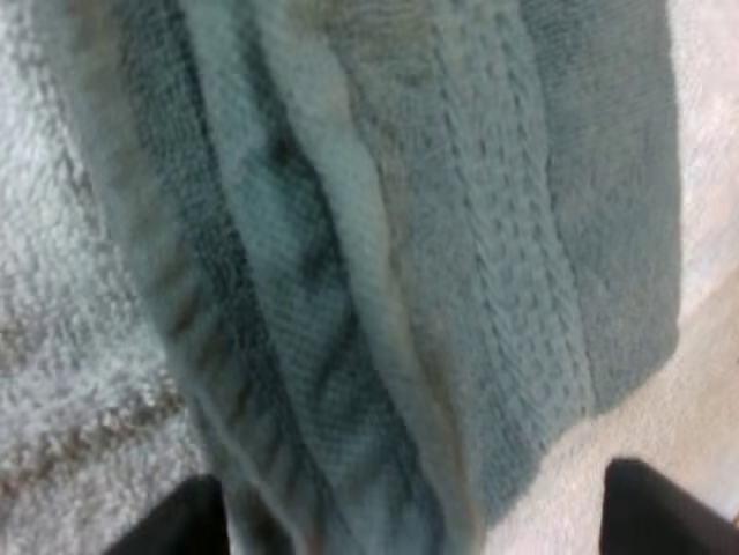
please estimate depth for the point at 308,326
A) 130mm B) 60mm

A

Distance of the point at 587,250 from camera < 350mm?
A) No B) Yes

B

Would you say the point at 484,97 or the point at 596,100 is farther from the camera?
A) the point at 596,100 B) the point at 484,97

A

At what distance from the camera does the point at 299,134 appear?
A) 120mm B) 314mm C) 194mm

A

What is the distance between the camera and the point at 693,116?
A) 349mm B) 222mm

B

